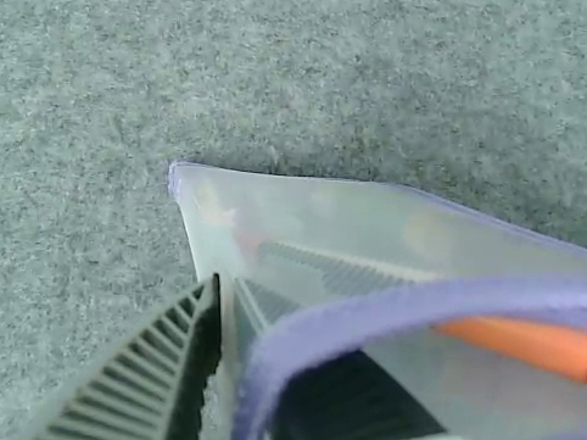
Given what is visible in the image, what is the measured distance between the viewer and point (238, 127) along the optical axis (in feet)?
0.980

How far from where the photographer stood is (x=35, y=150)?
283mm

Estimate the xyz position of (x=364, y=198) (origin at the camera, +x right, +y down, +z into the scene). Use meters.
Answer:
(0.036, -0.011, 0.278)

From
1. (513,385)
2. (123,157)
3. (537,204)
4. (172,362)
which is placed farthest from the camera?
(537,204)

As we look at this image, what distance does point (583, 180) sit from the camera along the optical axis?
0.318 meters

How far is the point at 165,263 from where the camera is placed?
28.1 cm

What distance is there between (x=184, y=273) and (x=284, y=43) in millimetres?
141

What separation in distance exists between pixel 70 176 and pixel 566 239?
0.269 m

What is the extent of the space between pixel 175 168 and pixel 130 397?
0.684 feet

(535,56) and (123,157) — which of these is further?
(535,56)

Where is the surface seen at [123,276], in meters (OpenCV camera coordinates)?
(-0.086, 0.028, 0.277)

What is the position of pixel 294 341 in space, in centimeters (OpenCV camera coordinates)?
(0.0, 2.3, 10.4)

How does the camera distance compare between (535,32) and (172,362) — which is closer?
(172,362)

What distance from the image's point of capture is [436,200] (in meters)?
0.302

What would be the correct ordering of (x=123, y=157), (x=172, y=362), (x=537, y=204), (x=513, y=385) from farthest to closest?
(x=537, y=204)
(x=123, y=157)
(x=513, y=385)
(x=172, y=362)

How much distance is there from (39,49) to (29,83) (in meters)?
0.020

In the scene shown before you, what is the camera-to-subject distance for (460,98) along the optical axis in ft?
1.043

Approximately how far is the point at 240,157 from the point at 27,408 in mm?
162

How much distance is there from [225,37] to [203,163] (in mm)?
75

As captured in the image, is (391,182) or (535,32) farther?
(535,32)

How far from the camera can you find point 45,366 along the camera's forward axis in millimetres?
265

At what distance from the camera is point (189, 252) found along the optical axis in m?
0.283

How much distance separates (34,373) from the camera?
26.4 centimetres
